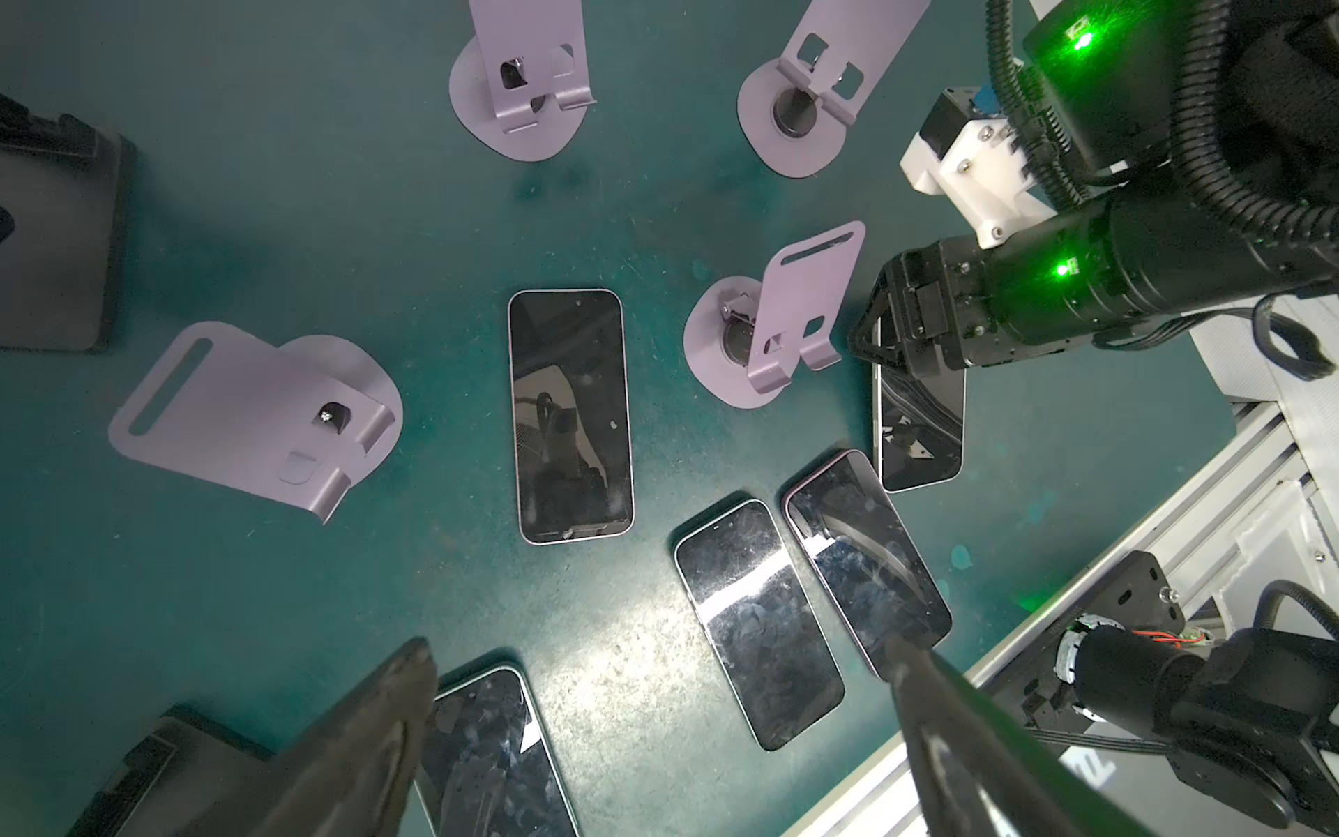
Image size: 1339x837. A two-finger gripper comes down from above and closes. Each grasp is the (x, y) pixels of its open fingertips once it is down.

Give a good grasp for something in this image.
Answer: [[499, 421], [642, 410]]

